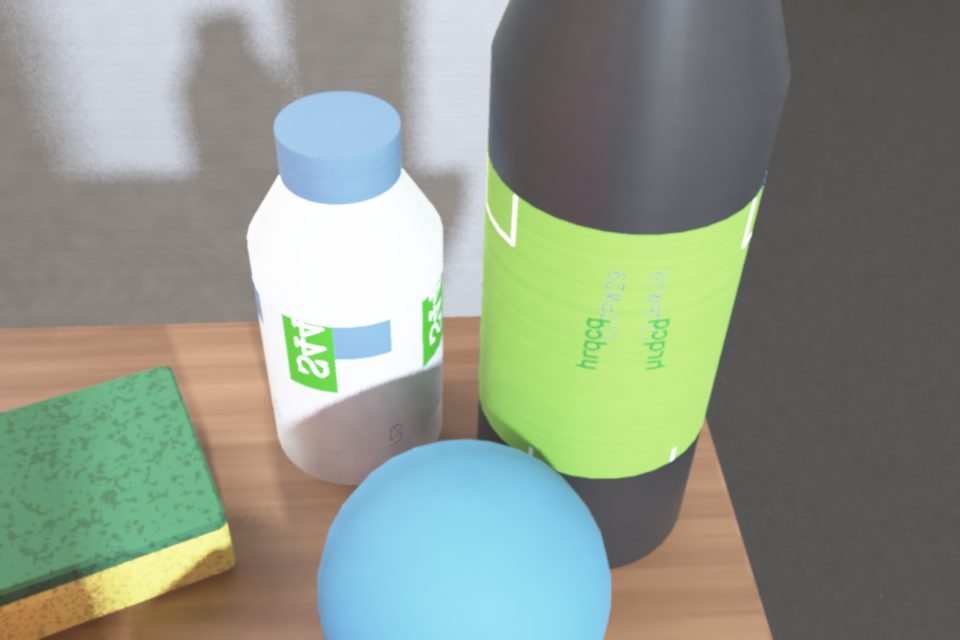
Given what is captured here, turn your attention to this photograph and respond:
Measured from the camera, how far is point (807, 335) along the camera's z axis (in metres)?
1.70

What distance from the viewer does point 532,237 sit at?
0.702 ft

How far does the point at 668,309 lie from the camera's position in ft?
0.72

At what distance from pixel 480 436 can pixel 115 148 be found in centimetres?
47.5

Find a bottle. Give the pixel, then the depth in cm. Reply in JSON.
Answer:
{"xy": [348, 290], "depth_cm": 25.1}

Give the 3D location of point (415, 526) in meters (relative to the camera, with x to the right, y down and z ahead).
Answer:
(-0.013, 0.042, 0.213)

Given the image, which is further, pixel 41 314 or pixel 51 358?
pixel 41 314

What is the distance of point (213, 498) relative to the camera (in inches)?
10.47

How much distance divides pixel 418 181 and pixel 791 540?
3.042ft

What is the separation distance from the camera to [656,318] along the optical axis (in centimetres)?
21.9

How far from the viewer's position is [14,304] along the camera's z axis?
75.0 cm

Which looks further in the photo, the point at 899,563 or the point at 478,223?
the point at 899,563

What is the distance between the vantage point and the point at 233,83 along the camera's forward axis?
642 mm

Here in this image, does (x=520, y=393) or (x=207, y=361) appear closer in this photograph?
(x=520, y=393)

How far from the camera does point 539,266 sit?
8.56 inches

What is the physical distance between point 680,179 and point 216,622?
0.17 metres

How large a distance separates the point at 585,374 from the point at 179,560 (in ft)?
0.38

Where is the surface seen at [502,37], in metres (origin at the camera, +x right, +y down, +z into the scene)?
(0.004, -0.055, 0.203)
